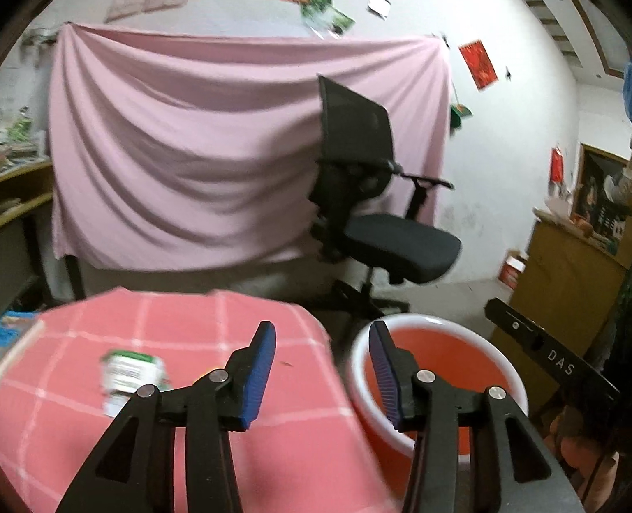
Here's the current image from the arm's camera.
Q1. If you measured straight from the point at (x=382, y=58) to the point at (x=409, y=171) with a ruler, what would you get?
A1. Somewhere around 574 millimetres.

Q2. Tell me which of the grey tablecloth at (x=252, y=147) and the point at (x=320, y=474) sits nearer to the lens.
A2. I don't see any grey tablecloth in this image.

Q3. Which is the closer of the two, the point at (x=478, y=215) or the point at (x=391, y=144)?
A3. The point at (x=391, y=144), it seems.

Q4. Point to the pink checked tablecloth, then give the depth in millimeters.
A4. (x=174, y=328), 255 millimetres

